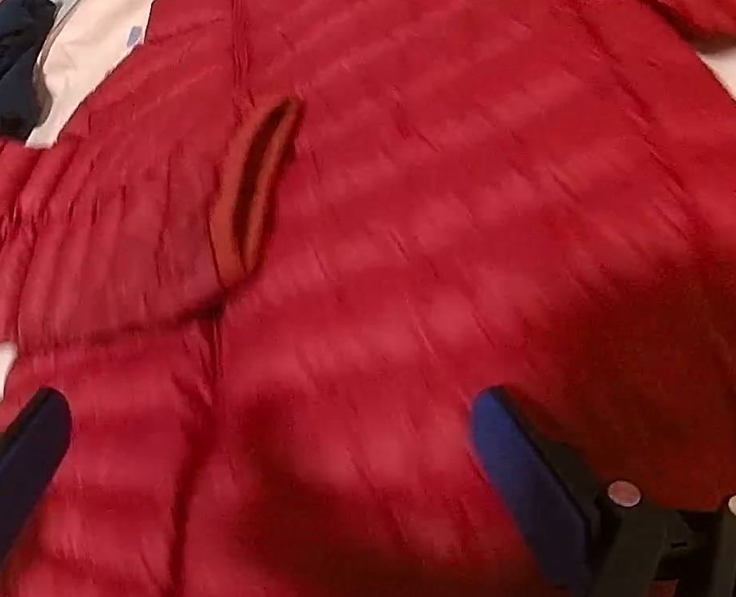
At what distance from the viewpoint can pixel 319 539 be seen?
4.85 inches

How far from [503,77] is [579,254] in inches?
2.65

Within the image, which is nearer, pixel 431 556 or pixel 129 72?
pixel 431 556

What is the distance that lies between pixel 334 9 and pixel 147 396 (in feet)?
0.651

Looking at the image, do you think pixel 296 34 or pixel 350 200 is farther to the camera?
pixel 296 34

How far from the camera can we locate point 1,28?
17.18 inches

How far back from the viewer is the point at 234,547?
0.131m

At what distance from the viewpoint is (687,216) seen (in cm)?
10.7

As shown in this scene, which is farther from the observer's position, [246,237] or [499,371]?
[246,237]

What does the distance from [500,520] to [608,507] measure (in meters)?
0.041

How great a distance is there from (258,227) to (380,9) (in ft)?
0.372

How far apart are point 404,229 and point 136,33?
0.470 meters

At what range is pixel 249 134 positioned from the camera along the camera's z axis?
18.8 centimetres

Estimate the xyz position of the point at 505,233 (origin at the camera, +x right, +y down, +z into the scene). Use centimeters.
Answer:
(3.9, -1.7, 13.3)

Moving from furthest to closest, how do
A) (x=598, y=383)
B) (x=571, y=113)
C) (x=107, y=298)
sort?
(x=107, y=298) → (x=571, y=113) → (x=598, y=383)

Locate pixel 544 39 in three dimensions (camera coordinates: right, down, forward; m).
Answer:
(0.064, -0.085, 0.143)

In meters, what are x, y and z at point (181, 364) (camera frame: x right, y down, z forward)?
(-0.070, 0.026, 0.177)

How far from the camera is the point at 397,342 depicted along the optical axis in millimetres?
138

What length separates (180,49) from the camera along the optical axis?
280mm

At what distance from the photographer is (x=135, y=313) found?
7.89 inches

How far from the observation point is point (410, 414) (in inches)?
5.06

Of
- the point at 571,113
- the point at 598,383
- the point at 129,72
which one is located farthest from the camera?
the point at 129,72

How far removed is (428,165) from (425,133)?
0.013 m
